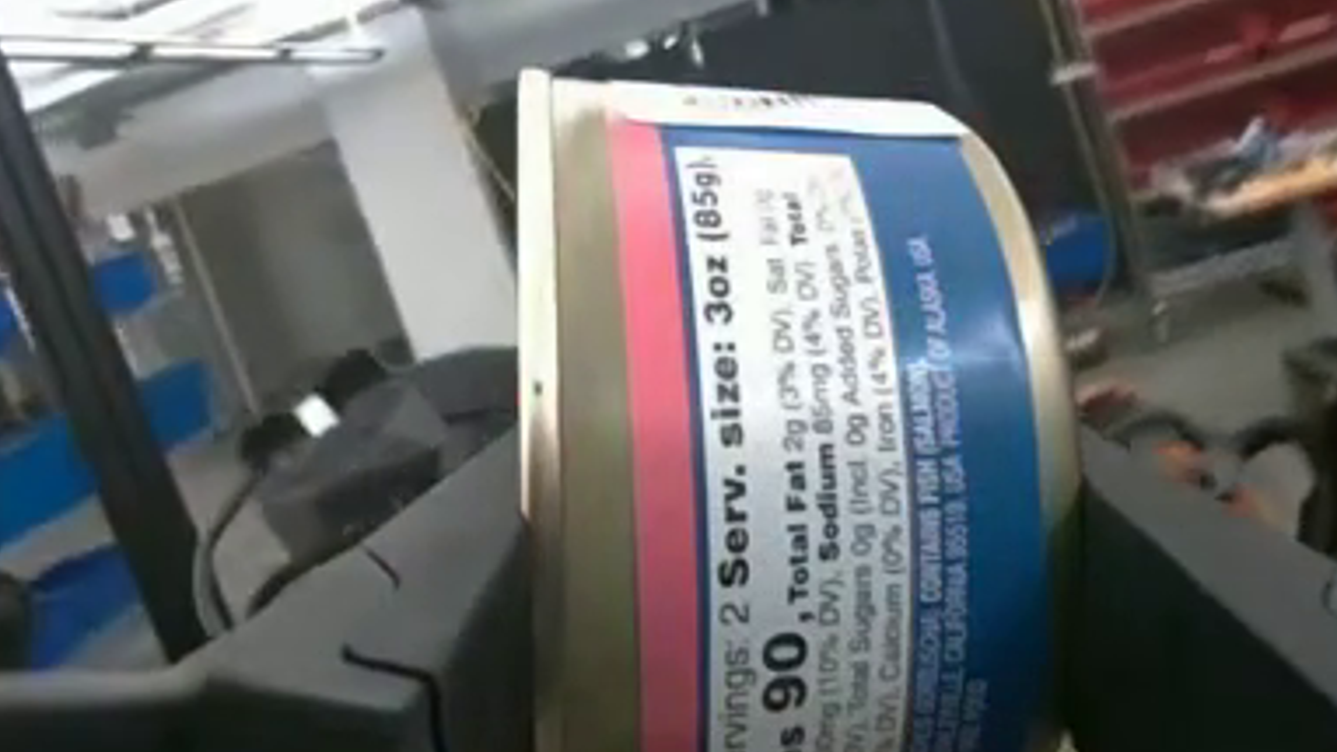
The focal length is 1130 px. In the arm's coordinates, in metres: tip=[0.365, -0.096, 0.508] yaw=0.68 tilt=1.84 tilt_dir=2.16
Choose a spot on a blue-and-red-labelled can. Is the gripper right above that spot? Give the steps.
Blue-and-red-labelled can: pixel (799, 428)
Where the gripper would land: (823, 458)
Gap right in the picture ~ -0.002 m
Gap up in the picture ~ -0.026 m (as if seen from straight overhead; perspective puts the point's pixel above the landing spot)
Picture right, in the arm's axes = (cos(yaw), sin(yaw)) = (cos(0.68), sin(0.68)) = (0.778, 0.629)
Picture up, in the arm's axes = (-sin(yaw), cos(yaw)) = (-0.629, 0.778)
Move = gap right * picture right + gap up * picture up = -0.002 * (0.778, 0.629) + (-0.026) * (-0.629, 0.778) = (0.015, -0.021) m
New position = tip + move = (0.365, -0.096) + (0.015, -0.021) = (0.380, -0.117) m
Length of the move = sqrt(0.015**2 + (-0.021)**2) = 0.026 m
Lined up (within 0.02 m)? 0.026 >= 0.02, so no
